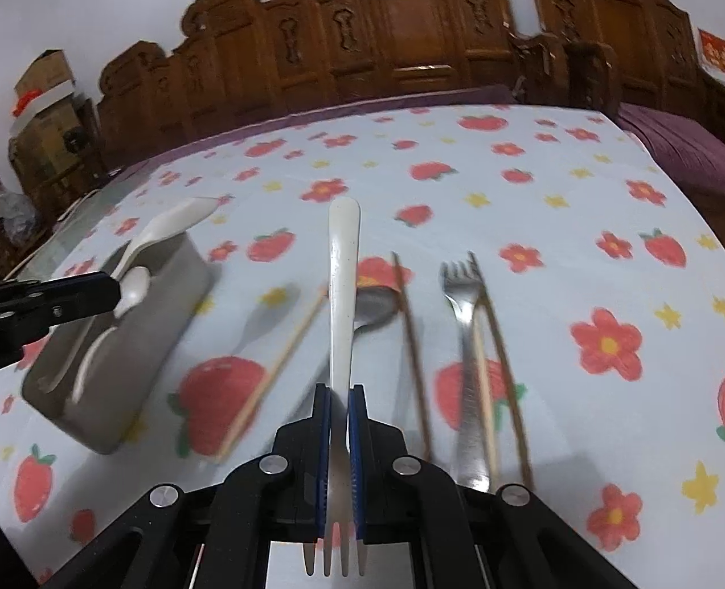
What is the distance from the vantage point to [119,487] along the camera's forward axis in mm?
174

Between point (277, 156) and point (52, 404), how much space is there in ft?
1.603

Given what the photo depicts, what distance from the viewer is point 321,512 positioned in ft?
0.220

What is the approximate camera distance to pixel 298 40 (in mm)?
1069

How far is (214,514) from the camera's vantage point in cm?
5.7

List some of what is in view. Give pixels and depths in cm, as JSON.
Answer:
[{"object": "tray", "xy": [112, 428], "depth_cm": 19.4}, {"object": "white fork", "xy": [343, 244], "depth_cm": 13.6}]

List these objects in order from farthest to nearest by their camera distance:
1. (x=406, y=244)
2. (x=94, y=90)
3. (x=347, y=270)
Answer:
(x=94, y=90) → (x=406, y=244) → (x=347, y=270)

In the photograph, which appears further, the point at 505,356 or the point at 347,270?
the point at 505,356

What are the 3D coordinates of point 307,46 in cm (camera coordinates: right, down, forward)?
(-18.8, -94.3, 107.9)

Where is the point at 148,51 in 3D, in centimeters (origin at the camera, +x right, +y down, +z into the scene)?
(-101.0, -121.3, 116.4)

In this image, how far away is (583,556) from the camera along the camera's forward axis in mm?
43

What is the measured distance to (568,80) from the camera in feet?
1.673

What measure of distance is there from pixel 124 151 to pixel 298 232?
1.875 meters

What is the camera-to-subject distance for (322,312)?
25.8 cm

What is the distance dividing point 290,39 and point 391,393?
54.73 inches

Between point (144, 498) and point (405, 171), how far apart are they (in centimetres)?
40.1

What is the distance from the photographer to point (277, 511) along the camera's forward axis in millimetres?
65

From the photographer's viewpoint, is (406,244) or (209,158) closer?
(406,244)
